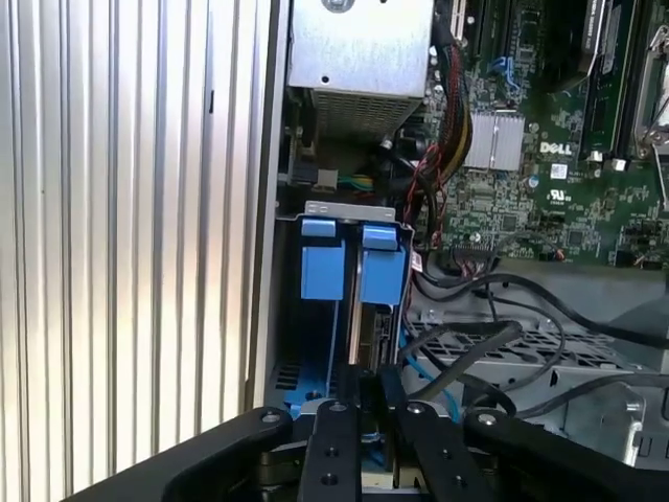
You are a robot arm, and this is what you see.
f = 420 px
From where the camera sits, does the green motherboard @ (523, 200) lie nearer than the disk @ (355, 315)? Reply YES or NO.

NO.

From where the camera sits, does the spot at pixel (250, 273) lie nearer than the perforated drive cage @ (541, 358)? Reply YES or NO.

NO.

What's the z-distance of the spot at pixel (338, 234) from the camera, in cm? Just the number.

20.8

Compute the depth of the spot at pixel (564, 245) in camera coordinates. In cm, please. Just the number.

34.5

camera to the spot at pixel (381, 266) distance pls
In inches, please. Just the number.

8.0

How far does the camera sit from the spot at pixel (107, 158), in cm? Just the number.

34.8

